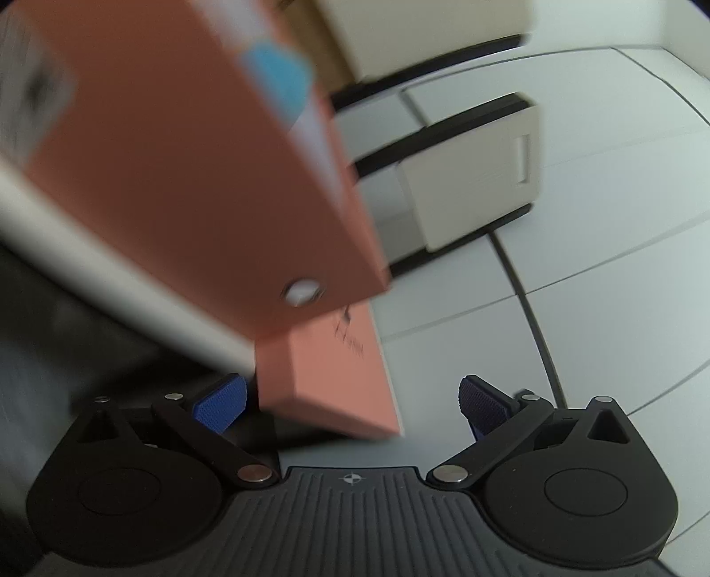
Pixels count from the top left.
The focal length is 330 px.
Figure out whether the lid at (329, 377) or the surface at (308, 164) is nearer the camera.
=> the surface at (308, 164)
What's the range from the camera to the surface at (539, 347) in centimetres?
=> approx. 63.4cm
What distance is the orange box at (191, 169) from the camera at in centimetres?
=> approx. 11.7cm
